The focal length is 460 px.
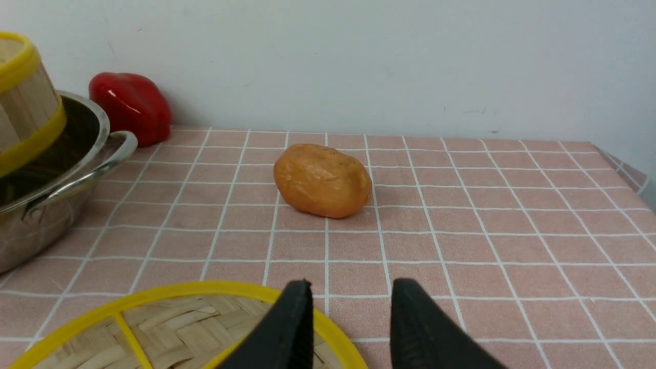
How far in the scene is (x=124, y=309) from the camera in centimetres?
29.9

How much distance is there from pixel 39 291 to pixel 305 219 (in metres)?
0.201

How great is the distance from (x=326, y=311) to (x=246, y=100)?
30.3 centimetres

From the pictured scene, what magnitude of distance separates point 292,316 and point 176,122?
0.509 m

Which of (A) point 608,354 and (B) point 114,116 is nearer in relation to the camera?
(A) point 608,354

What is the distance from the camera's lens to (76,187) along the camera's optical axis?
326mm

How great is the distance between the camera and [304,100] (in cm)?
53.0

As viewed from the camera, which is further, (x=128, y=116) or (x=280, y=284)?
(x=128, y=116)

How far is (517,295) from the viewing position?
330mm

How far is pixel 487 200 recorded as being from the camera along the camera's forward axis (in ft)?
1.403

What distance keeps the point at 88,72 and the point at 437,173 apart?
400 mm

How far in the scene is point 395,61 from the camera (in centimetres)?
49.9

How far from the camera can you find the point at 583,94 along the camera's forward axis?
513 millimetres

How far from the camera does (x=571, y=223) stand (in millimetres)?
398

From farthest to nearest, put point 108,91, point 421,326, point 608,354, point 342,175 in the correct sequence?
point 108,91
point 342,175
point 608,354
point 421,326

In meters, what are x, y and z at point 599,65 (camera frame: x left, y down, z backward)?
(-0.277, -0.135, -0.494)

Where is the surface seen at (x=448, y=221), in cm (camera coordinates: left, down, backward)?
(-9.5, 2.5, -40.1)

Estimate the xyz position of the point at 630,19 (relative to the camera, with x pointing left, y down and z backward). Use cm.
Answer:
(-29.3, -17.4, -46.7)

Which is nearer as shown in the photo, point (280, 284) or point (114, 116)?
point (280, 284)

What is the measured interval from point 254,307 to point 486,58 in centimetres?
35.6

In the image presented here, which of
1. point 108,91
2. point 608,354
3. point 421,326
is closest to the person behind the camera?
point 421,326

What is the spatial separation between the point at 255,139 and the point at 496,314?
318 mm

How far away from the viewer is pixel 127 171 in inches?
18.18
